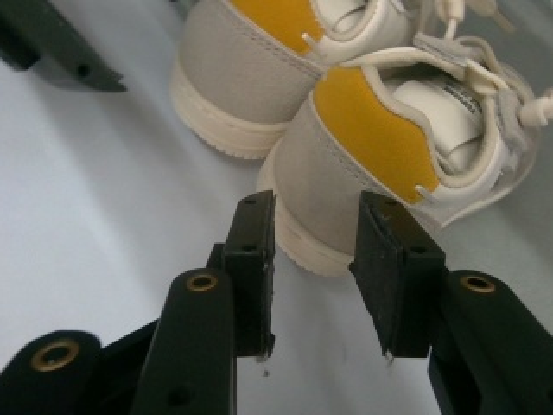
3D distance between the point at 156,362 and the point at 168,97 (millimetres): 149
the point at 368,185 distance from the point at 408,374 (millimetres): 86
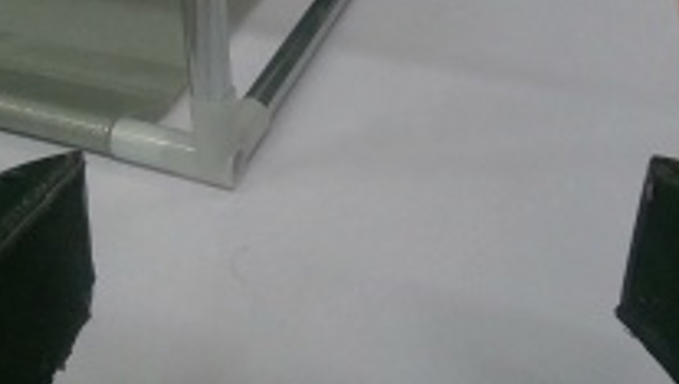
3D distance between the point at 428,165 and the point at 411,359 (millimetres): 64
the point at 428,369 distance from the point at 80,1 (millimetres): 190
